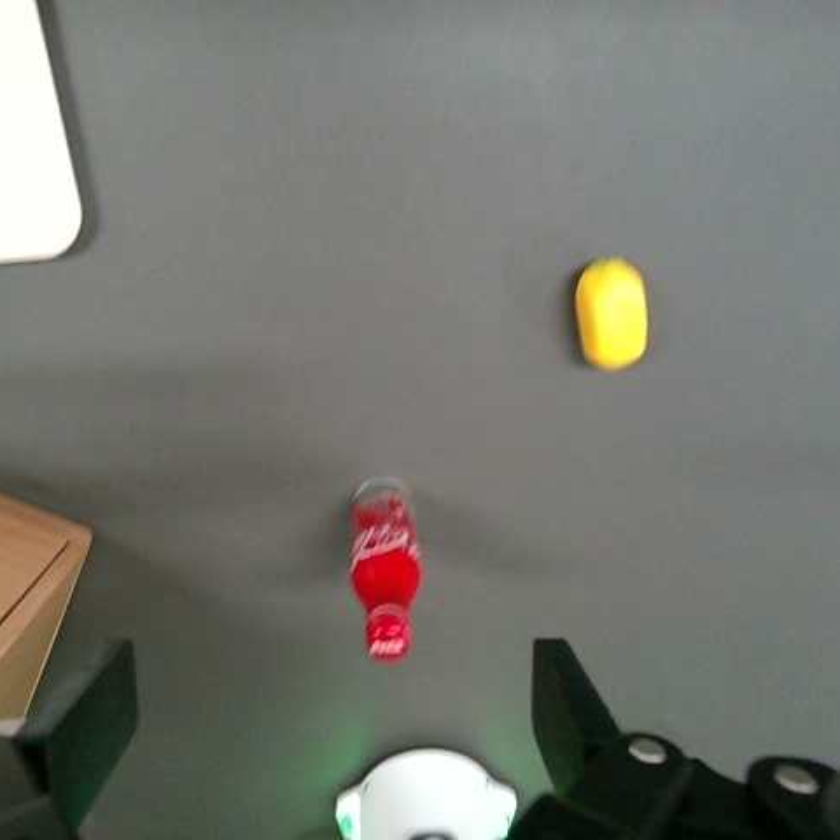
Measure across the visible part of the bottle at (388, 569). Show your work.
True span ≈ 4.9 cm
Opposite edges: (352, 569), (420, 569)
Span in the image = 420 − 352 = 68 px
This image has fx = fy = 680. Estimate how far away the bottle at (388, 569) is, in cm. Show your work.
Distance from the camera = focal length × true span / span in the image = 680 × 4.9 / 68 = 49.0 cm
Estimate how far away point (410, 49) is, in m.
0.466
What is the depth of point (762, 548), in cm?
61.3
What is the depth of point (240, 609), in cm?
62.8
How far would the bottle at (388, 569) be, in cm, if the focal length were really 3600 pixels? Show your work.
Distance from the camera = focal length × true span / span in the image = 3600 × 4.9 / 68 = 259.4 cm
